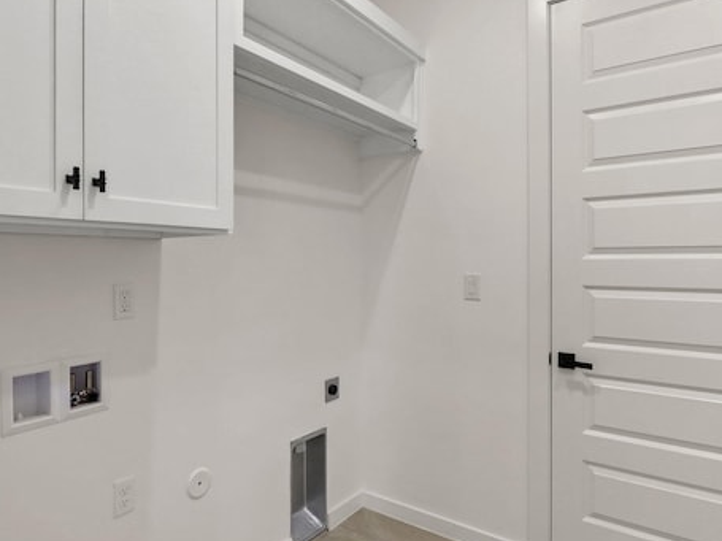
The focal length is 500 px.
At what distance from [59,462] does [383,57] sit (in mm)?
2057

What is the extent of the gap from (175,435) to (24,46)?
1.27m

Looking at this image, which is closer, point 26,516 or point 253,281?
point 26,516

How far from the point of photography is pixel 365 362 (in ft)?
8.65

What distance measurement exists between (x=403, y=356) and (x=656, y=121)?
147 centimetres

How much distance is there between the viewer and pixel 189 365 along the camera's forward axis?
1.78 metres

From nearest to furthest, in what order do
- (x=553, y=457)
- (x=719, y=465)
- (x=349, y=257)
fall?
(x=719, y=465), (x=553, y=457), (x=349, y=257)

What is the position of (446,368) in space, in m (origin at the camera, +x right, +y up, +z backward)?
(0.41, -0.47, -2.37)

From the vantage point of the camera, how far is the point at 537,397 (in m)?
2.11

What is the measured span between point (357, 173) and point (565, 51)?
110 cm

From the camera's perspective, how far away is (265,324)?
2095 millimetres

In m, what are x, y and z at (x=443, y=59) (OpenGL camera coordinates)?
(0.39, 0.99, -2.35)

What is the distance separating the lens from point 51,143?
103cm

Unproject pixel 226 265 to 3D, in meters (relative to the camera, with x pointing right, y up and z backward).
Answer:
(-0.52, 0.02, -1.93)

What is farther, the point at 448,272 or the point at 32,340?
the point at 448,272

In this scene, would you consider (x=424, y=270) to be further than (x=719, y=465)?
Yes

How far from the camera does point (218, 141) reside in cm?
140

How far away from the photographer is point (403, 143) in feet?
7.79

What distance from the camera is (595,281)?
198 cm

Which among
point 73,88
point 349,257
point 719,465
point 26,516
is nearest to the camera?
point 73,88

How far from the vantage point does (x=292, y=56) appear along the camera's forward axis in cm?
211

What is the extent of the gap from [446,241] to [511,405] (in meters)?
0.78

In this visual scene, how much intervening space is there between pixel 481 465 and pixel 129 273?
1.70 meters
